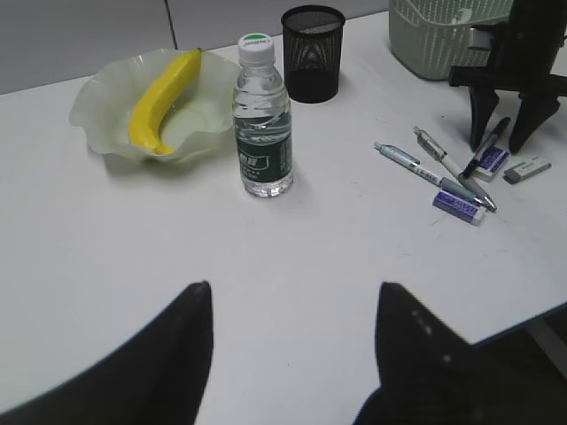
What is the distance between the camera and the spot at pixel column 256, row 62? 0.376 meters
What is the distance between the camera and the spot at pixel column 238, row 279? 0.414 meters
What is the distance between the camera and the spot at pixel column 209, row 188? 0.497 meters
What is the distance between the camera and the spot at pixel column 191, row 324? 0.097 meters
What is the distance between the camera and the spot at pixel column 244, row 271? 0.420 meters
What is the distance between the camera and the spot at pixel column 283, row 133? 0.425 meters
